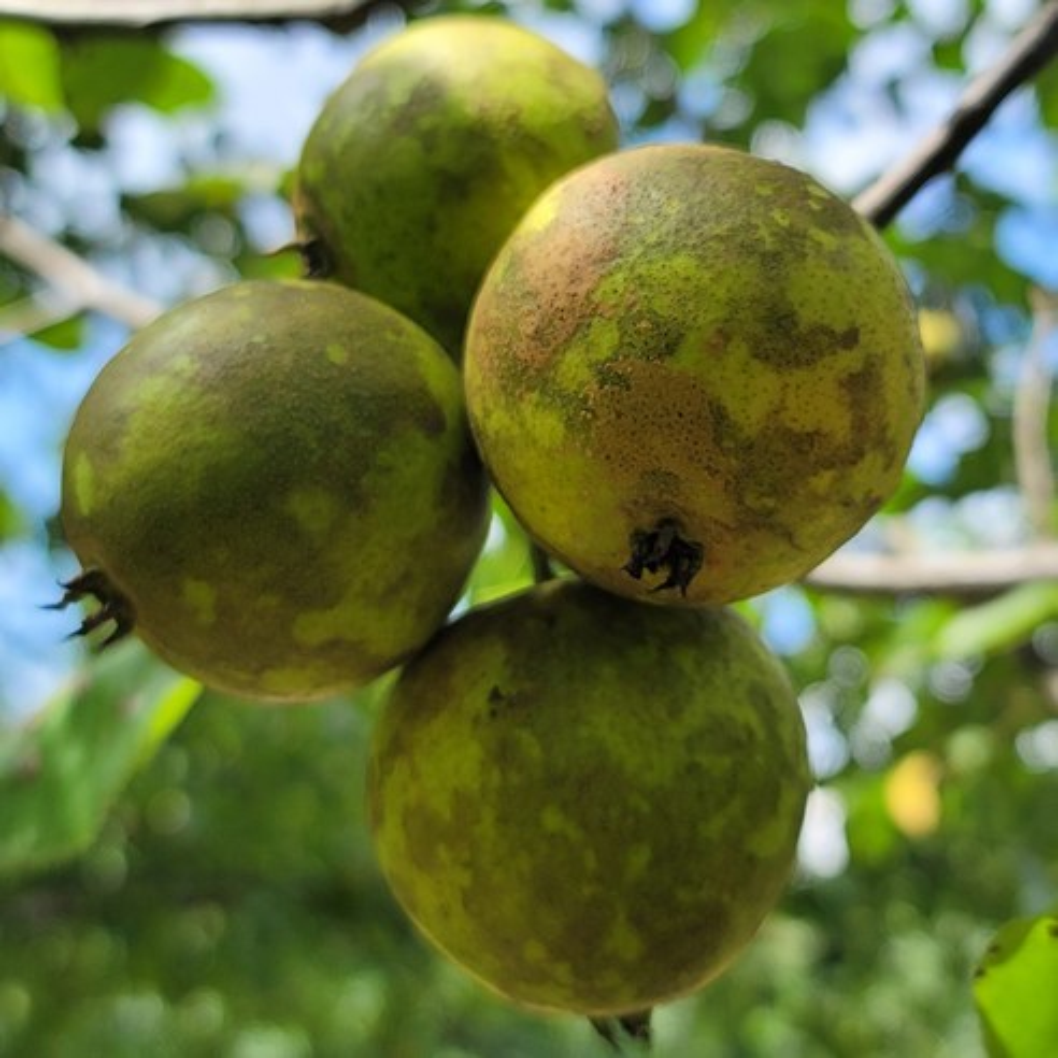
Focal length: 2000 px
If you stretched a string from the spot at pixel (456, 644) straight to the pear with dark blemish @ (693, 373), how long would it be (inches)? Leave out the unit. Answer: 2.5
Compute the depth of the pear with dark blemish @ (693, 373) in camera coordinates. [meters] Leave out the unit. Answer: 0.223
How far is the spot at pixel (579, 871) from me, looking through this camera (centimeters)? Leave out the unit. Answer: 24.8
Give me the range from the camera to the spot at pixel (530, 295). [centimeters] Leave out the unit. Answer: 23.7
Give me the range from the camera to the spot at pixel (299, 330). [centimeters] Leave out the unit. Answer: 25.1
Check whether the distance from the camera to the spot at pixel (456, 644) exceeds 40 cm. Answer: No
